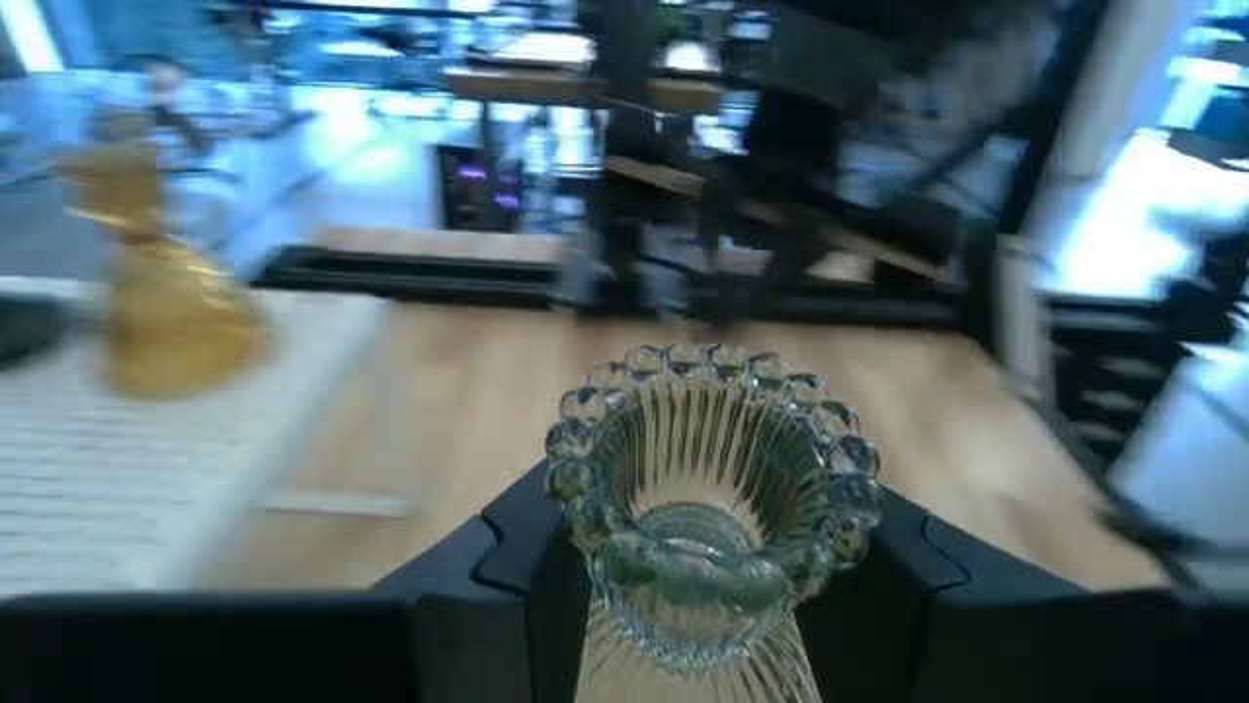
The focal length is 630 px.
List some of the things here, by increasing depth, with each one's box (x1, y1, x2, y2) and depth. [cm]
1. amber glass vase: [546, 344, 884, 703], 9.7 cm
2. white perforated rack: [0, 277, 388, 598], 22.3 cm

